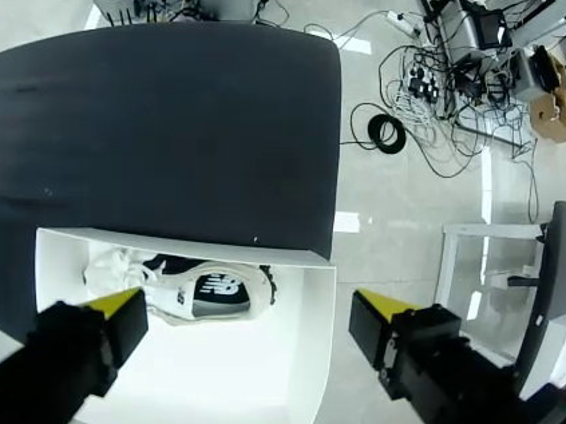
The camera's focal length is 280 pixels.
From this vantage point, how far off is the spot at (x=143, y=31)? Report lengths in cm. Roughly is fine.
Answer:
41cm.
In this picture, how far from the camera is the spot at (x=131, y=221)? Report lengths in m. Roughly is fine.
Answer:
0.41m.
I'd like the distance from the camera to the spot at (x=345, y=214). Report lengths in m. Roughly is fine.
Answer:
1.26m.
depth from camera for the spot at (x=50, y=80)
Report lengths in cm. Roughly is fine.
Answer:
38cm.
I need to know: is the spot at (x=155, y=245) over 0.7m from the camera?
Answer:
No.
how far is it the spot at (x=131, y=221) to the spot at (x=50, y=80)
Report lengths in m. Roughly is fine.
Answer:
0.36m.
